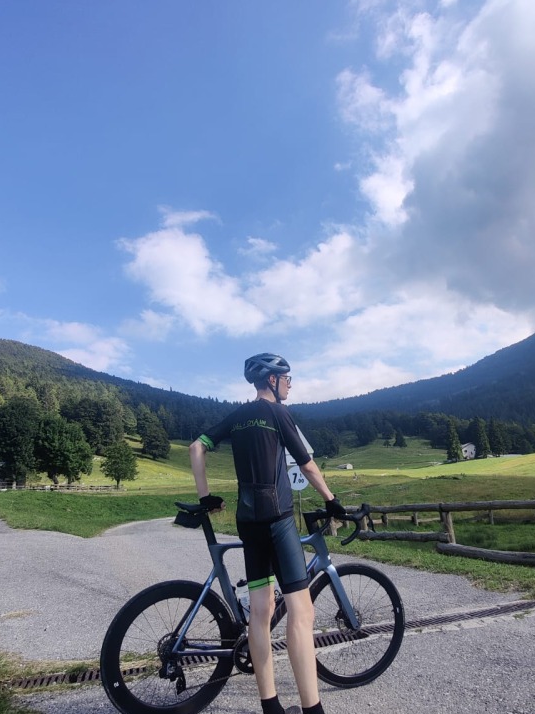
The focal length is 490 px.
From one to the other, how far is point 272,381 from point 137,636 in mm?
2161

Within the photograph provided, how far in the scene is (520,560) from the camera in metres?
10.8

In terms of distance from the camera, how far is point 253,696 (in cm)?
386

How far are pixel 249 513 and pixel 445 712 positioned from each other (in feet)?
6.59

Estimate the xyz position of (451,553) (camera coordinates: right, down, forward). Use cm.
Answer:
(502, 542, 1281)

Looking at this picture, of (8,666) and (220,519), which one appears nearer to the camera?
(8,666)

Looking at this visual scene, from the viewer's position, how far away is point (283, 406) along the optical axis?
399 cm

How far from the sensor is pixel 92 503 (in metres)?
38.2

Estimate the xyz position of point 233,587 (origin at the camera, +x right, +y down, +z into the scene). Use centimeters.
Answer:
(-27, 191, 393)

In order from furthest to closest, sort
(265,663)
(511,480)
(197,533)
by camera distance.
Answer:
(511,480) > (197,533) > (265,663)

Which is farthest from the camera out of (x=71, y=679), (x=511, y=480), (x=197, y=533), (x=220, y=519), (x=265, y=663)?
(x=511, y=480)

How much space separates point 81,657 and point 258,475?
3.15 m

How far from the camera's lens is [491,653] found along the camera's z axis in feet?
14.4

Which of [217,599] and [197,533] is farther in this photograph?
[197,533]

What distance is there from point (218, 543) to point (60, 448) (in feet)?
278

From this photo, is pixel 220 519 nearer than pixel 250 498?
No

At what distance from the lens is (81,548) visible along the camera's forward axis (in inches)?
564

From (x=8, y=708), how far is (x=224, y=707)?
1.55m

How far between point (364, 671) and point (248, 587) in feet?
5.04

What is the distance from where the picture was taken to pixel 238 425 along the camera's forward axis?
3.67 metres

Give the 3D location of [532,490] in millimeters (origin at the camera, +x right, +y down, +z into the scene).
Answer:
(23728, 12161, 42088)

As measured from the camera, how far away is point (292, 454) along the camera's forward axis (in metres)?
3.64

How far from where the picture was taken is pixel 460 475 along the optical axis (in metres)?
62.5
